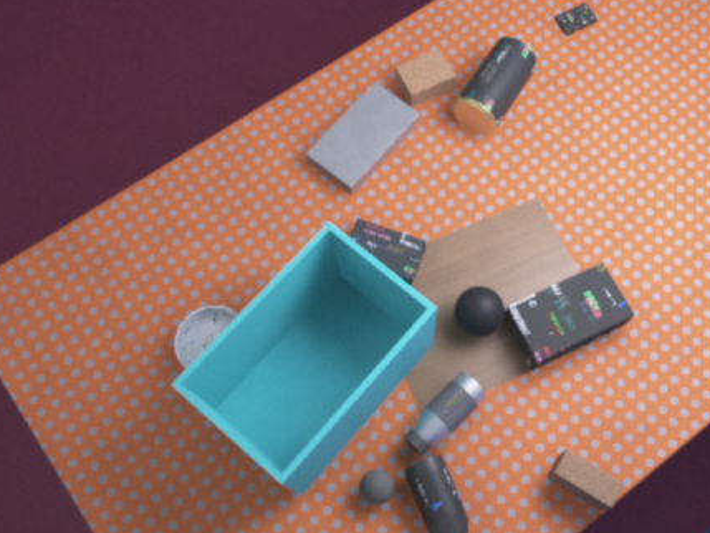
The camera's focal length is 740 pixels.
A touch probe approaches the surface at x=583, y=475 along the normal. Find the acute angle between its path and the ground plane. 89 degrees
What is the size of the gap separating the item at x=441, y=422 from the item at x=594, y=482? 107 millimeters
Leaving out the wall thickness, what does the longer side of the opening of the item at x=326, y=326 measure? 222 millimeters
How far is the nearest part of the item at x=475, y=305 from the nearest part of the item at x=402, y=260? 62 millimeters
